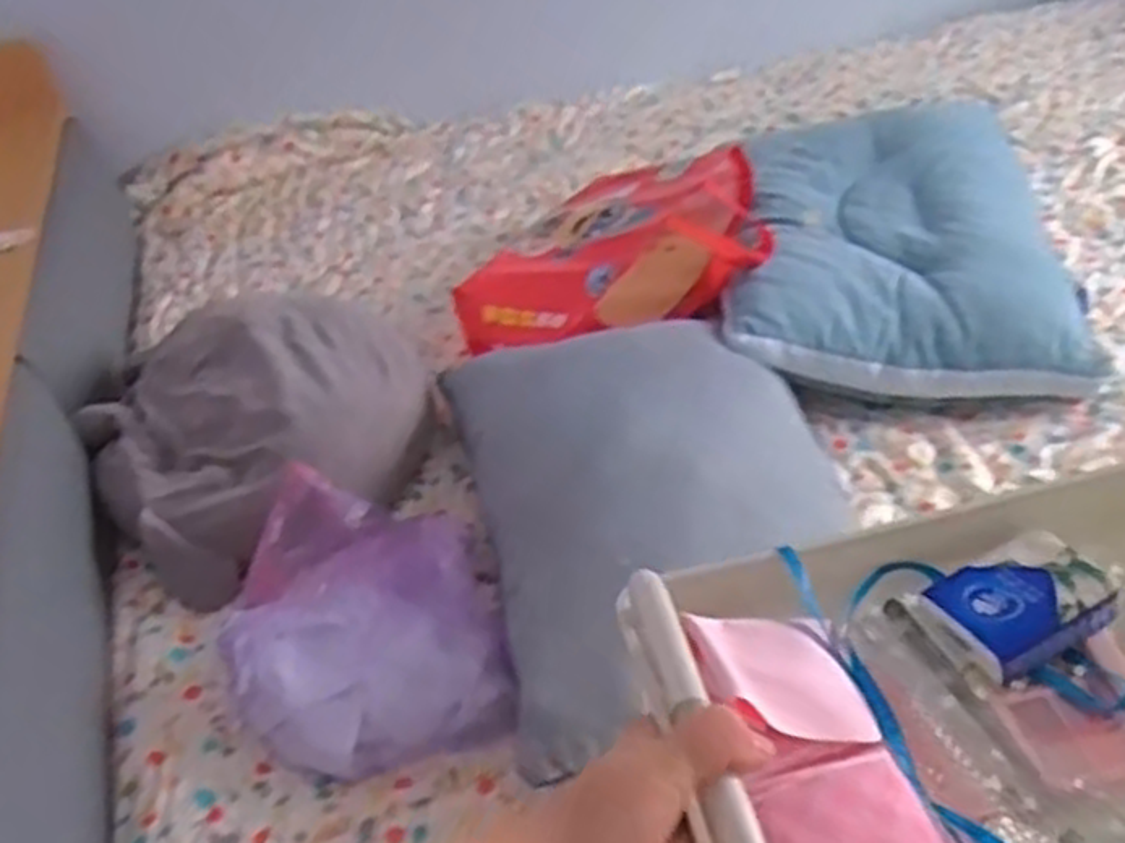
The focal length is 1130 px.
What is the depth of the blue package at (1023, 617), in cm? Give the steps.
Edge pixels: (942, 651), (1094, 563)
True size ≈ 8.5 cm
Apparent size = √((1094 - 942)² + (651 - 563)²) = 176 px
Depth = focal length × true size / apparent size = 1130 × 8.5 / 176 = 54.6 cm
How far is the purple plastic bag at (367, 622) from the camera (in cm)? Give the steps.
Edge pixels: (306, 464), (306, 770)
True size ≈ 29.1 cm
Apparent size = 770 - 464 = 306 px
Depth = focal length × true size / apparent size = 1130 × 29.1 / 306 = 107.5 cm
